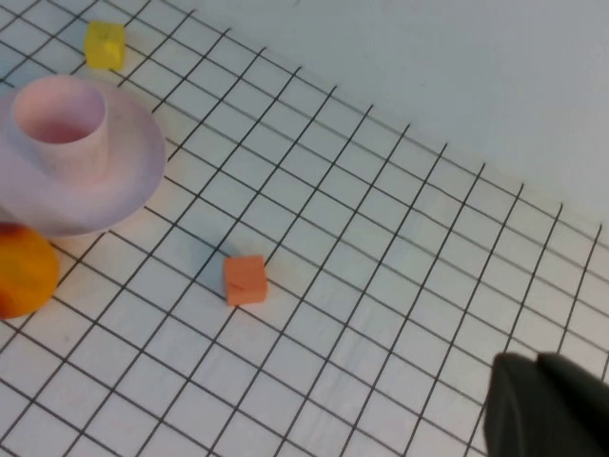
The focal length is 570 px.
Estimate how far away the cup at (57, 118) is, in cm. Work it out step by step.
True size ≈ 9.6 cm
Edges: (57, 75), (57, 179)
Size in the image = 179 - 75 = 104 px
Distance = focal length * true size / size in the image = 570 * 9.6 / 104 = 52.6 cm
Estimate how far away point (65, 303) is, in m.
0.52
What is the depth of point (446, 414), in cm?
53.0
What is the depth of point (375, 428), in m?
0.51
